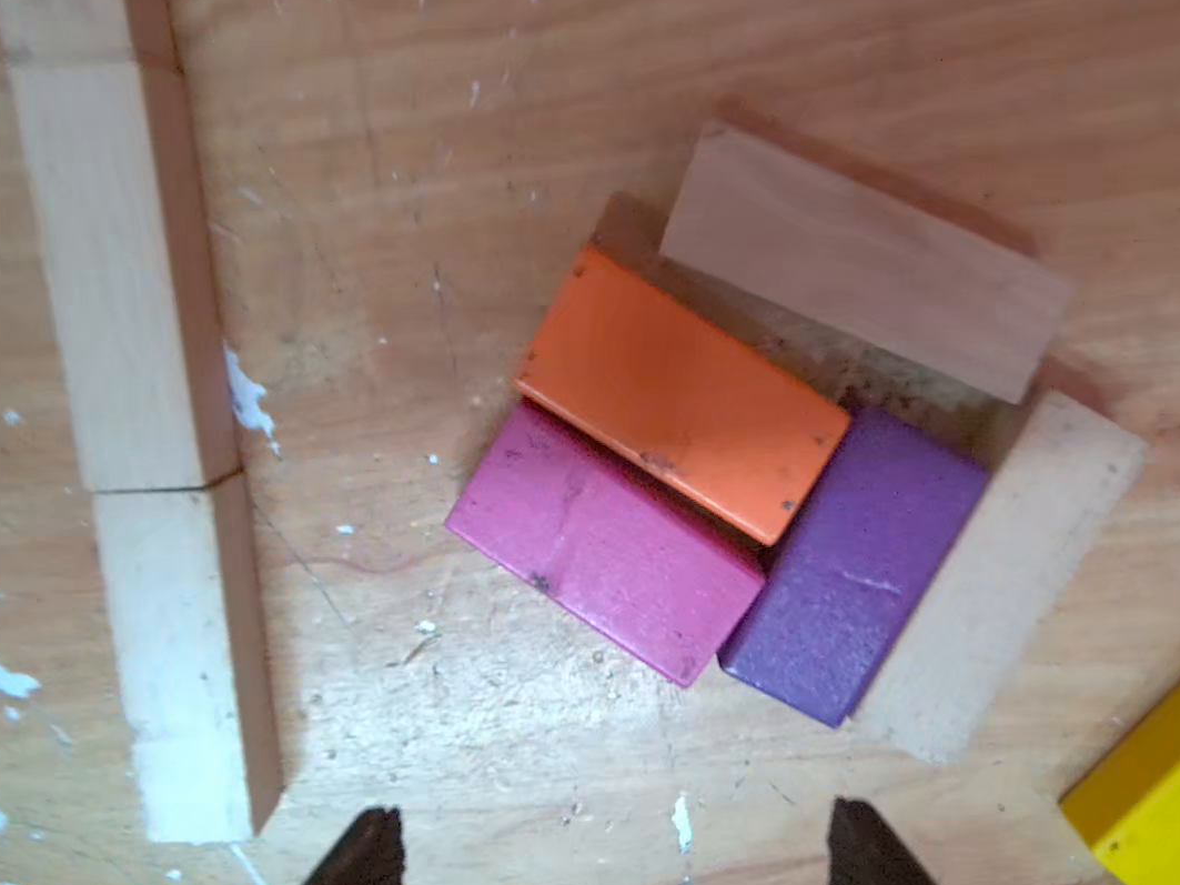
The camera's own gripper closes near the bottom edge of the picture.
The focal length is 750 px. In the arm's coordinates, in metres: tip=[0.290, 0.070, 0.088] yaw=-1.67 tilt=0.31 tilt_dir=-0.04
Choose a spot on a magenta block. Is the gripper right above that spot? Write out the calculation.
Magenta block: at (604, 541)
Where the gripper would land: (630, 638)
Error right in the image ~ -0.006 m
Error up in the image ~ 0.020 m
Image right, in the arm's axes = (cos(yaw), sin(yaw)) = (cos(-1.67), sin(-1.67)) = (-0.099, -0.995)
Image up, in the arm's axes = (-sin(yaw), cos(yaw)) = (0.995, -0.099)
Move = error right * image right + error up * image up = -0.006 * (-0.099, -0.995) + 0.020 * (0.995, -0.099) = (0.020, 0.004) m
Goal = tip + move = (0.290, 0.070) + (0.020, 0.004) = (0.310, 0.074) m
Length of the move = sqrt(0.020**2 + 0.004**2) = 0.02040 m
Lined up (within 0.02 m)? 0.02040 >= 0.02, so no
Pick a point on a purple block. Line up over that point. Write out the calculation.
Purple block: at (855, 569)
Where the gripper would land: (630, 638)
Error right in the image ~ 0.046 m
Error up in the image ~ 0.015 m
Image right, in the arm's axes = (cos(yaw), sin(yaw)) = (cos(-1.67), sin(-1.67)) = (-0.099, -0.995)
Image up, in the arm's axes = (-sin(yaw), cos(yaw)) = (0.995, -0.099)
Move = error right * image right + error up * image up = 0.046 * (-0.099, -0.995) + 0.015 * (0.995, -0.099) = (0.010, -0.047) m
Goal = tip + move = (0.290, 0.070) + (0.010, -0.047) = (0.300, 0.023) m
Length of the move = sqrt(0.010**2 + (-0.047)**2) = 0.048 m
Lined up already (within 0.02 m)? 0.048 >= 0.02, so no
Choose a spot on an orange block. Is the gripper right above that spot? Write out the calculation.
Orange block: at (682, 394)
Where the gripper would land: (630, 638)
Error right in the image ~ 0.009 m
Error up in the image ~ 0.048 m
Image right, in the arm's axes = (cos(yaw), sin(yaw)) = (cos(-1.67), sin(-1.67)) = (-0.099, -0.995)
Image up, in the arm's axes = (-sin(yaw), cos(yaw)) = (0.995, -0.099)
Move = error right * image right + error up * image up = 0.009 * (-0.099, -0.995) + 0.048 * (0.995, -0.099) = (0.047, -0.014) m
Goal = tip + move = (0.290, 0.070) + (0.047, -0.014) = (0.337, 0.056) m
Length of the move = sqrt(0.047**2 + (-0.014)**2) = 0.049 m
Lined up (within 0.02 m)? 0.049 >= 0.02, so no
